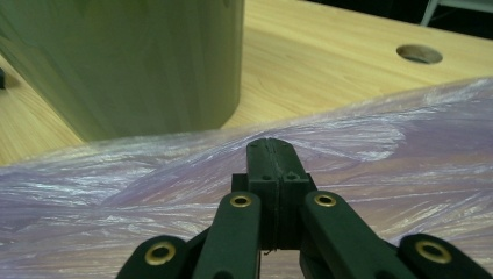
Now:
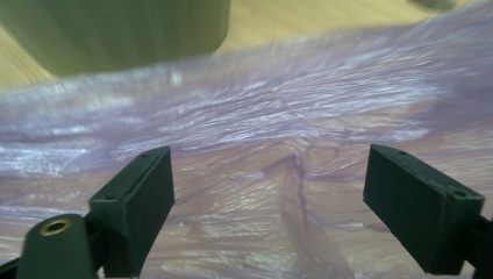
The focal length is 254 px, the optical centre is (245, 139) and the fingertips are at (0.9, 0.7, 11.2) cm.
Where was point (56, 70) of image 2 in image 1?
[92, 140]
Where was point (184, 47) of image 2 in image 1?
[204, 118]
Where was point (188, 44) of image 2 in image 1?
[208, 115]
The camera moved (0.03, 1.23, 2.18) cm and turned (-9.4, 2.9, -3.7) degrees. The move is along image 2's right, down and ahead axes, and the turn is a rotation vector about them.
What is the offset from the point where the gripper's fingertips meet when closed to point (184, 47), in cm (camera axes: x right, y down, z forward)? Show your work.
In image 1: (204, 118)
Lens distortion: small
With the camera's turn undone = (204, 118) rotated by (9.4, -2.9, 3.7) degrees = (192, 72)
Parallax in y = 72 − 47 = 25 px
Pixels from centre = 72 − 139 = -67 px
Depth = (focal length × move down − pixels from centre × move ahead) ÷ parallax = (254 × 1.23 − (-67) × 2.18) ÷ 25 = (312.42 − (-146.06)) ÷ 25 = 458.48 ÷ 25 = 18.3 cm
Right of the camera = (x − centre x) × depth ÷ focal length = (184 − 245) × 18.3 ÷ 254 = -4.4 cm
Down from the camera = (y − centre y) × depth ÷ focal length = (47 − 139) × 18.3 ÷ 254 = -6.6 cm
From the fingertips = (right, down, depth) − fingertips = (-4.4, -6.6, 18.3) − (0.9, 0.7, 11.2) = (-5.3, -7.3, 7.1) cm
If I closed now, would that point be between the fingertips? no
